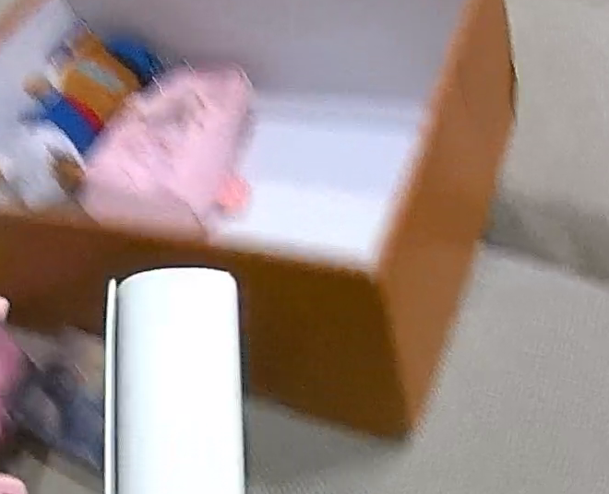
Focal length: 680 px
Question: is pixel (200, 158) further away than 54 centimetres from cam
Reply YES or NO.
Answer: NO

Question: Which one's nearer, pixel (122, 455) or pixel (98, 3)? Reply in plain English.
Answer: Closer: pixel (122, 455)

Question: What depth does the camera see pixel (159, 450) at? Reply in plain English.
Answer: 12.6 centimetres.

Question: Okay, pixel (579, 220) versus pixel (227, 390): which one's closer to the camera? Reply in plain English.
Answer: Closer: pixel (227, 390)

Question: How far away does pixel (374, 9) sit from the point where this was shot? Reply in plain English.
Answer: Around 37.8 centimetres.

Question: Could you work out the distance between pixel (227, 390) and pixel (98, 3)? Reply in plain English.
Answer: Roughly 39.0 centimetres.

